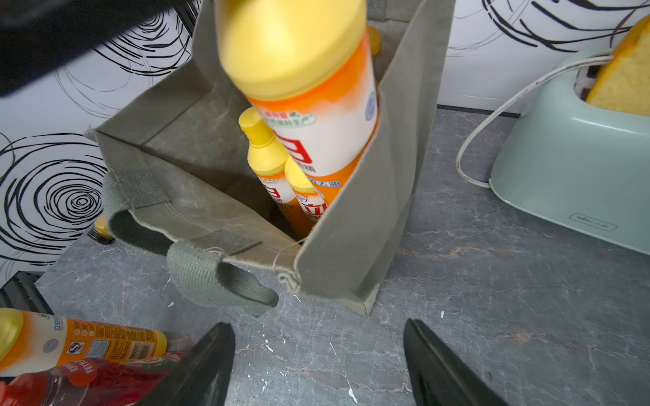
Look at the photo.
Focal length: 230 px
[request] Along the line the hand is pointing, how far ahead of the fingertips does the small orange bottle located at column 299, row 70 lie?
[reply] 0.026 m more.
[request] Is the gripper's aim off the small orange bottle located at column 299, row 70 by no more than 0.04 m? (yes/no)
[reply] no
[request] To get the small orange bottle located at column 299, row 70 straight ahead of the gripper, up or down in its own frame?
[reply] It's up.
